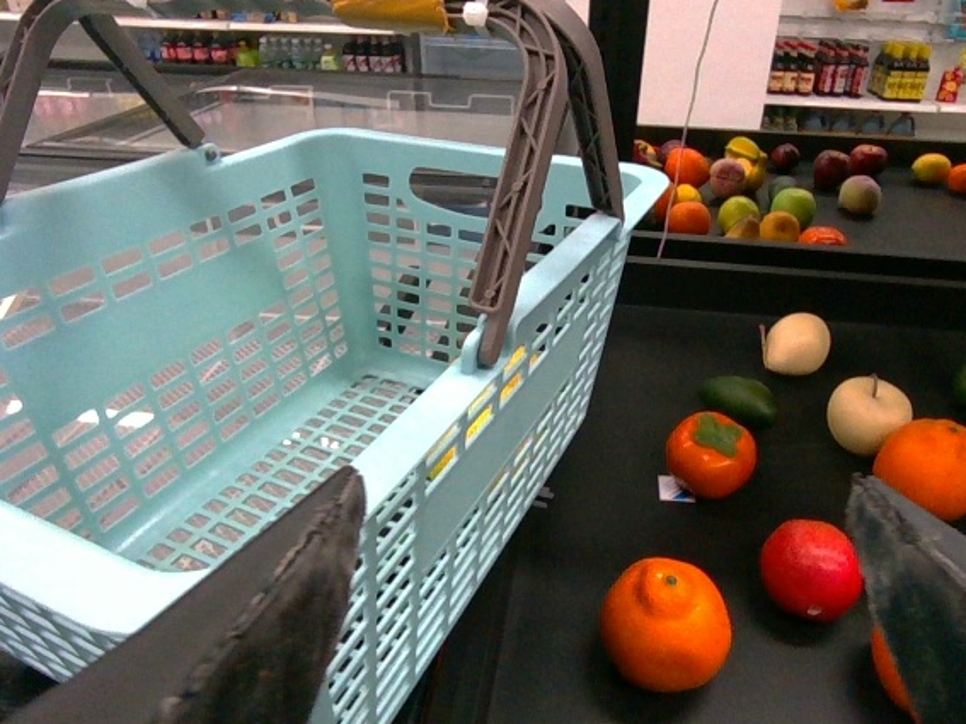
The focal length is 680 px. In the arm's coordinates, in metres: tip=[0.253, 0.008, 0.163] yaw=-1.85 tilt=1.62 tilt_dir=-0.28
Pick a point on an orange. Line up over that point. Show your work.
Orange: at (667, 622)
Going straight down, the gripper lands: below the image
Error right in the image ~ 0.087 m
Error up in the image ~ 0.248 m
Image right, in the arm's axes = (cos(yaw), sin(yaw)) = (cos(-1.85), sin(-1.85)) = (-0.276, -0.961)
Image up, in the arm's axes = (-sin(yaw), cos(yaw)) = (0.961, -0.276)
Move = error right * image right + error up * image up = 0.087 * (-0.276, -0.961) + 0.248 * (0.961, -0.276) = (0.214, -0.152) m
Goal = tip + move = (0.253, 0.008) + (0.214, -0.152) = (0.467, -0.144) m
Distance to move = sqrt(0.214**2 + (-0.152)**2) = 0.262 m
Lined up already (within 0.02 m)? 0.262 >= 0.02, so no
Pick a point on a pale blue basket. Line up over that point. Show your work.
Pale blue basket: at (258, 327)
Going straight down, the gripper lands: below the image
Error right in the image ~ -0.204 m
Error up in the image ~ 0.347 m
Image right, in the arm's axes = (cos(yaw), sin(yaw)) = (cos(-1.85), sin(-1.85)) = (-0.276, -0.961)
Image up, in the arm's axes = (-sin(yaw), cos(yaw)) = (0.961, -0.276)
Move = error right * image right + error up * image up = -0.204 * (-0.276, -0.961) + 0.347 * (0.961, -0.276) = (0.390, 0.100) m
Goal = tip + move = (0.253, 0.008) + (0.390, 0.100) = (0.643, 0.108) m
Distance to move = sqrt(0.390**2 + 0.100**2) = 0.403 m
Lined up already (within 0.02 m)? 0.403 >= 0.02, so no
